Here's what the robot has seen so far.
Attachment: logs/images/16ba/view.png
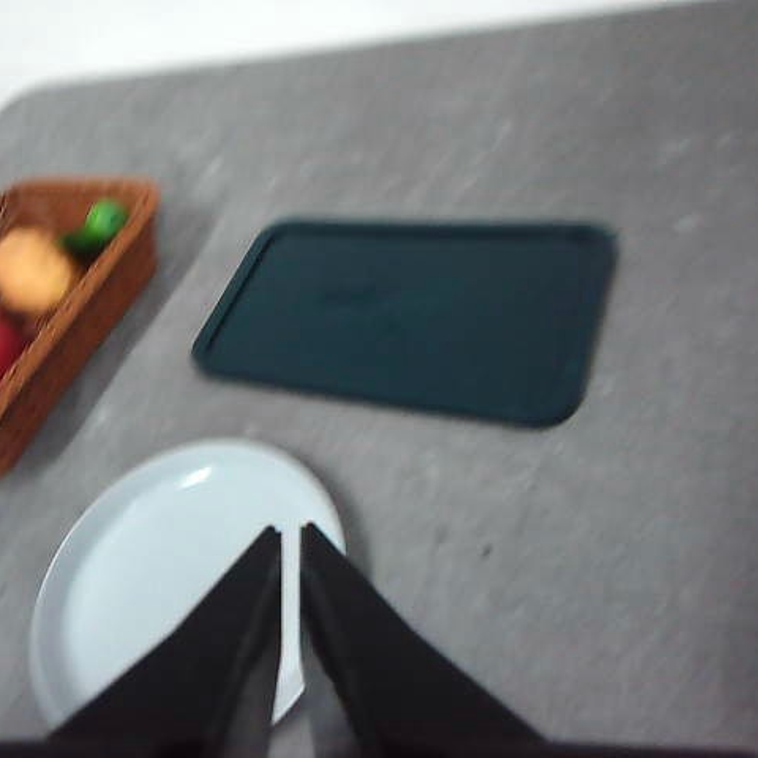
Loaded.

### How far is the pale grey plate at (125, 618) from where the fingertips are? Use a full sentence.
The gap between the jaw tips and the pale grey plate at (125, 618) is about 31.8 centimeters.

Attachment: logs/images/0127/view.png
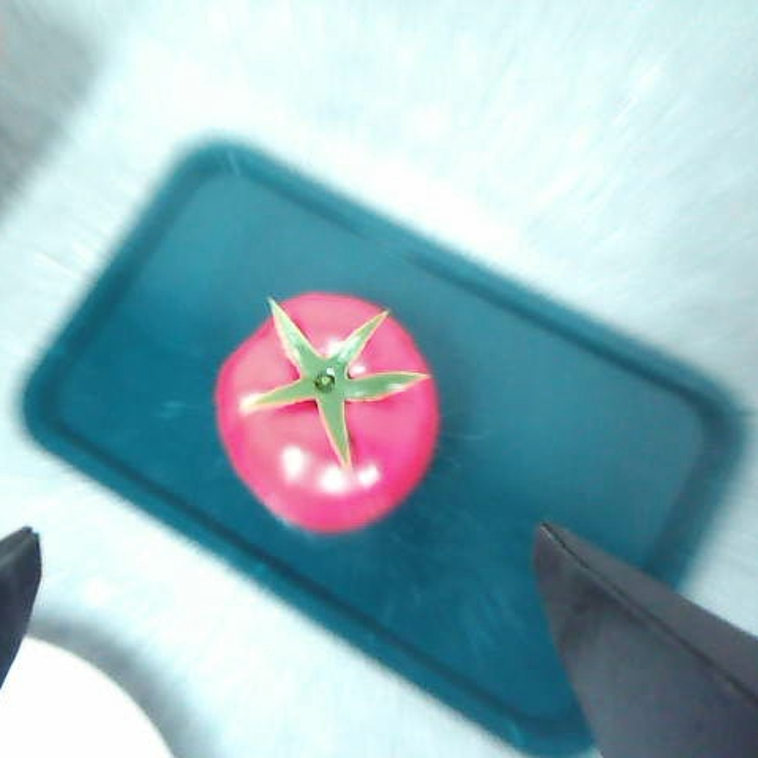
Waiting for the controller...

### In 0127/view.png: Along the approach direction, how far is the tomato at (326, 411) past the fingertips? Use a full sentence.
Along the tool axis, the tomato at (326, 411) sits beyond the tool tip by 9.8 centimeters.

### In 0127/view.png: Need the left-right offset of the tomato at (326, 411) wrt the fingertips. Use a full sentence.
Taken left-right from the claw, the tomato at (326, 411) is located 1.1 centimeters to the right.

